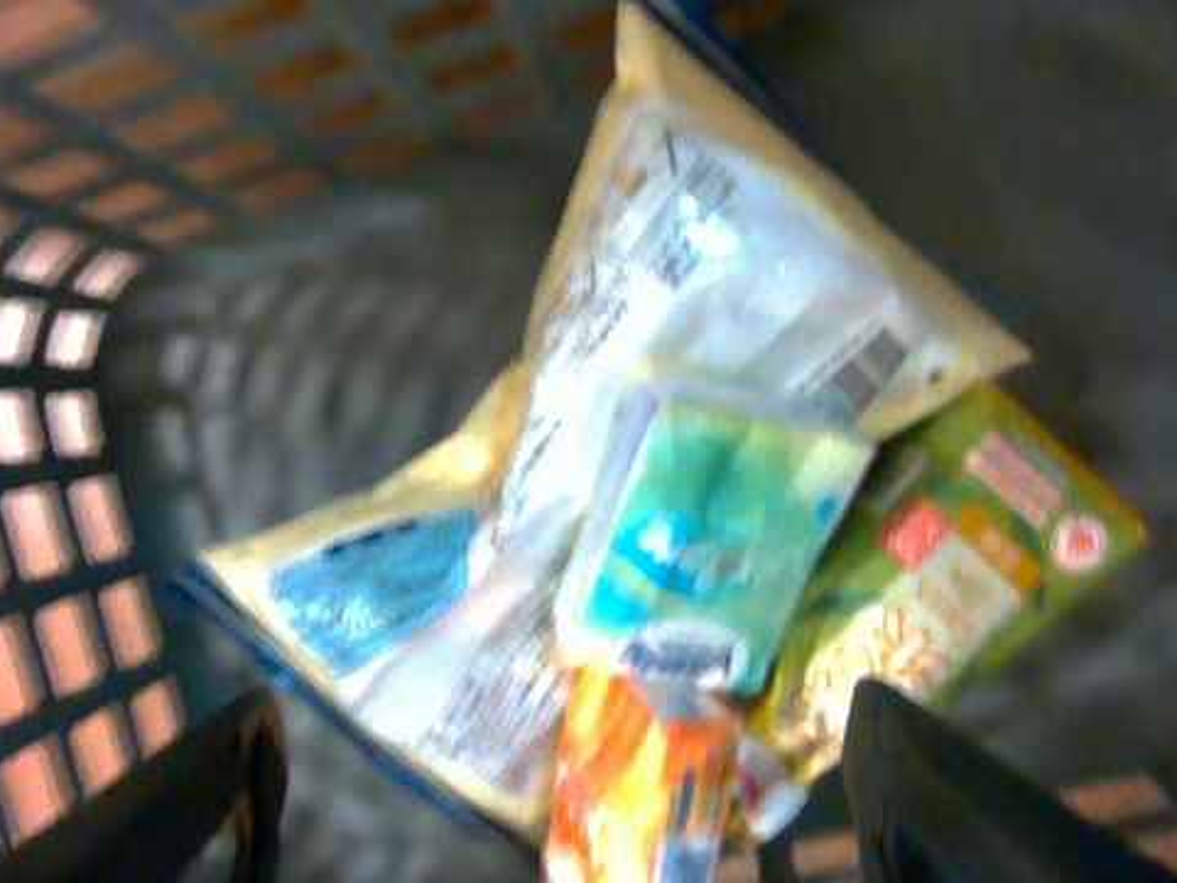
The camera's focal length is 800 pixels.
Q1. Am I right that the packet at pixel column 729, row 477 is wider than 3 cm?
A1. Yes.

Q2. camera to the packet at pixel column 729, row 477 distance pls
A2. 19.0 cm.

